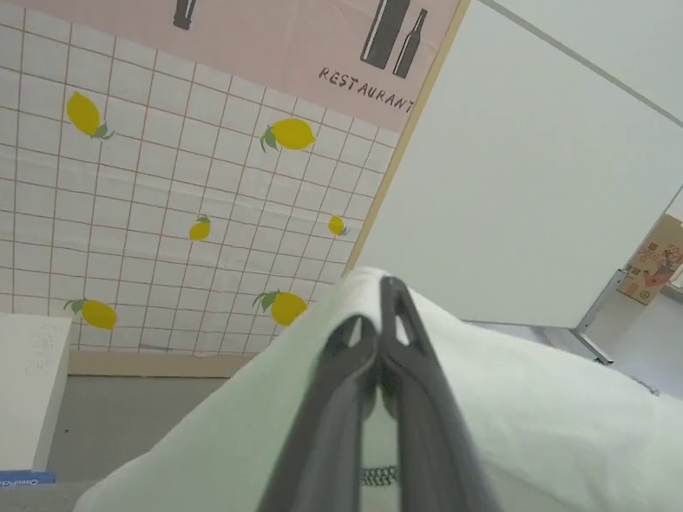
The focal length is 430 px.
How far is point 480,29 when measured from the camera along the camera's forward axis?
2.869 ft

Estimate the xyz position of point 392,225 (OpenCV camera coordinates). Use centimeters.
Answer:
(12.9, -8.0, 108.6)

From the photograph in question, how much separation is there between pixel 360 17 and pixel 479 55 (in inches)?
15.39

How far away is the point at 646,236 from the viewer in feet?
4.776

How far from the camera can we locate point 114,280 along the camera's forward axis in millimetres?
742

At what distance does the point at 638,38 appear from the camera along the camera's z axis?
3.310ft

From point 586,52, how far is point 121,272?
3.657 feet

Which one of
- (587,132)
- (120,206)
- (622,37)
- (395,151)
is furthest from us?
(587,132)

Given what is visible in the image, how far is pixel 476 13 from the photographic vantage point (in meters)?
0.853

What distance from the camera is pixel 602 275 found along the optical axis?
1512mm

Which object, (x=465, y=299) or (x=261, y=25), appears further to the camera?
(x=465, y=299)

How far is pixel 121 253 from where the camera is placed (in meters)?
0.719

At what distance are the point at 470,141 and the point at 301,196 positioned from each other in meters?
0.493

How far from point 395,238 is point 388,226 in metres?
0.046

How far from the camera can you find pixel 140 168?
654 mm

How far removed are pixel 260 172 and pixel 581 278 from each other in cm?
126.4

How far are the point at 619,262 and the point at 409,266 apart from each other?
881mm

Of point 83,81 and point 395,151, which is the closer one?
point 83,81

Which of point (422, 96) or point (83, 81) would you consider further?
point (422, 96)

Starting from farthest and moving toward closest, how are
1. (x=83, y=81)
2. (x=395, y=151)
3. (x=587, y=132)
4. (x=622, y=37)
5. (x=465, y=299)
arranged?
(x=465, y=299) → (x=587, y=132) → (x=622, y=37) → (x=395, y=151) → (x=83, y=81)

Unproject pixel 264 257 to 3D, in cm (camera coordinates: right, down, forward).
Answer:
(-14.5, 0.2, 80.6)

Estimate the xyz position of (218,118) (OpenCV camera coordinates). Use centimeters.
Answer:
(-18.5, -20.7, 64.9)

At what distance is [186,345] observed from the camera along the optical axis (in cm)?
86.7
